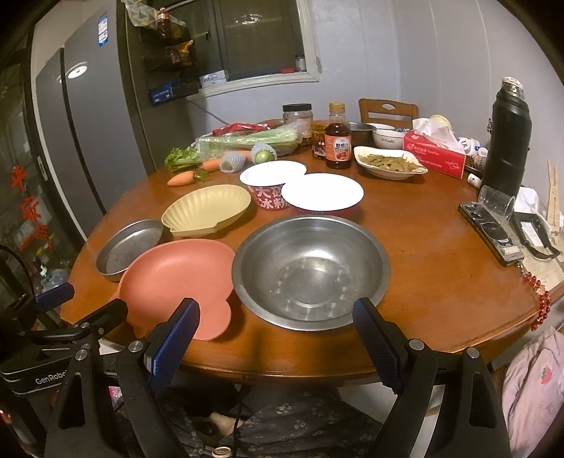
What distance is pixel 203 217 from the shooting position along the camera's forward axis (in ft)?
1.15

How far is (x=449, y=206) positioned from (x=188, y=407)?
0.58 m

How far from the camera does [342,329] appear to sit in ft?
0.60

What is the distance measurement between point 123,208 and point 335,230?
52.0cm

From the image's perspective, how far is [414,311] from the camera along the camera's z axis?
0.18 metres

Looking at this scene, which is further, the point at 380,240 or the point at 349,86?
the point at 349,86

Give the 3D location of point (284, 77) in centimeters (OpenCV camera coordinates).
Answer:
(4.0, -108.0, 114.3)

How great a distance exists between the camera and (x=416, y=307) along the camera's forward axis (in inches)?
7.23

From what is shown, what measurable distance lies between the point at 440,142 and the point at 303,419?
0.64 m

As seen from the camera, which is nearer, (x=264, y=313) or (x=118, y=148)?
(x=264, y=313)

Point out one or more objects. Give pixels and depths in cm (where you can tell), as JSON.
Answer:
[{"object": "yellow shell-shaped dish", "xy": [208, 208], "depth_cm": 37.1}, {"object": "black flask", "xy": [507, 141]}, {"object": "pink animal-shaped plate", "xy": [176, 278], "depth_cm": 24.4}, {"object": "phone", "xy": [491, 233]}, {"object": "steel bowl", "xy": [310, 271], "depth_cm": 23.9}, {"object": "sauce bottle", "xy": [337, 143], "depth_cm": 42.3}]

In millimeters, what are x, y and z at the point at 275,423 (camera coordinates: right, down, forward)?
(-4, 238, 210)

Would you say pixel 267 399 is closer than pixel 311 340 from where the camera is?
No

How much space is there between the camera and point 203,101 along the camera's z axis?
1.24 meters

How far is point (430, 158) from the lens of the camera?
42.5 cm

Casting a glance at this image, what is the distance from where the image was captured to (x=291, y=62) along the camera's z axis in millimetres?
1099

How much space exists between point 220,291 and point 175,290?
62 millimetres

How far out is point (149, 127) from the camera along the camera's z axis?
864 mm
